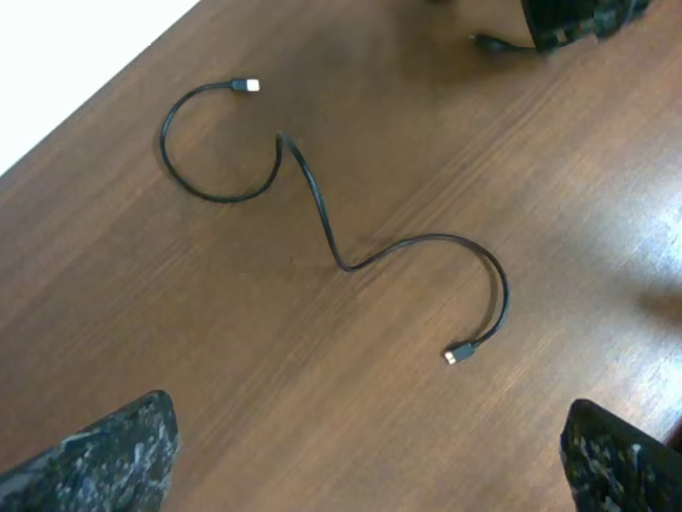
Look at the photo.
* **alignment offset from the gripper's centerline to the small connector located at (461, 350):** Right by 8.4 centimeters and down by 22.1 centimeters.
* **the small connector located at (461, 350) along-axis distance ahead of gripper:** 31.1 centimeters.
